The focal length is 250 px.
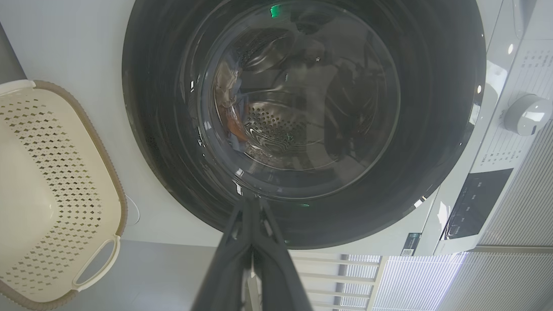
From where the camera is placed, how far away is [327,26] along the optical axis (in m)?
0.335

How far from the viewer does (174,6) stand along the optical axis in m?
0.289

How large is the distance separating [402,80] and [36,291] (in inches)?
22.99

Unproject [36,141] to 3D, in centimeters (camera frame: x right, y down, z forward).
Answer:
(-39.9, -2.4, 37.2)

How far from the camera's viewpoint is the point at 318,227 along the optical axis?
1.409ft

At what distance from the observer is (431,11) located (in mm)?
272

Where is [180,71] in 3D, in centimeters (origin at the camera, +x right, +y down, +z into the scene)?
(-13.6, -11.9, 34.4)

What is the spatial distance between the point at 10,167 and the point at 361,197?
1.896 feet

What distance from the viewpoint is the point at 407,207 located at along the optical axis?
385mm

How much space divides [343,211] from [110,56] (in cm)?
43.7

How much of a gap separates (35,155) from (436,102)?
619 mm

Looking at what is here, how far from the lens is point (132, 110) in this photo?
35.2cm

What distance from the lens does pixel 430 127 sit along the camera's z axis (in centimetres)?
33.1

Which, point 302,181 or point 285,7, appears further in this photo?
point 302,181

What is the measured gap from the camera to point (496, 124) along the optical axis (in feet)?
1.197

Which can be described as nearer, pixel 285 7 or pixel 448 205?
pixel 285 7

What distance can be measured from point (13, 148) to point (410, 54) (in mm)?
606

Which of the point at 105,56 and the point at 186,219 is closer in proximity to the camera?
the point at 105,56

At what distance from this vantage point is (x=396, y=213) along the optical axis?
392 millimetres

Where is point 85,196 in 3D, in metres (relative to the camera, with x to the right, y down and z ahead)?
(-0.356, 0.076, 0.430)

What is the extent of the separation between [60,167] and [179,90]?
0.268 m
